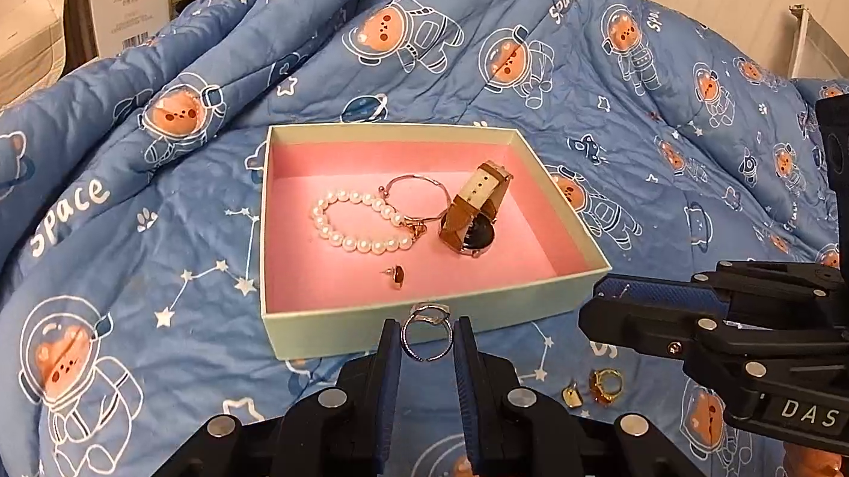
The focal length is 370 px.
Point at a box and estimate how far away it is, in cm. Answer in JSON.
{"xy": [370, 330], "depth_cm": 17.4}
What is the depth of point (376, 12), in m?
0.309
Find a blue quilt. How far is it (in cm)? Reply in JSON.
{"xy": [130, 202], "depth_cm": 19.7}
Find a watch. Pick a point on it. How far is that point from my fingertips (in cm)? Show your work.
Where the fingertips would meet: at (428, 329), depth ≈ 13.1 cm
Watch: at (475, 210), depth ≈ 22.4 cm
Forward = object depth - fingertip depth = 22.4 - 13.1 = 9.3 cm
Right of the fingertips ≈ 2.8 cm
Down from the fingertips ≈ -4.9 cm
Total distance = √(forward² + right² + down²) = √(9.3² + 2.8² + (-4.9)²) = 10.9 cm
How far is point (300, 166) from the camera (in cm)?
26.4
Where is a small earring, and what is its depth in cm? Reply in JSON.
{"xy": [397, 277], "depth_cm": 22.6}
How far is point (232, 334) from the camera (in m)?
0.175
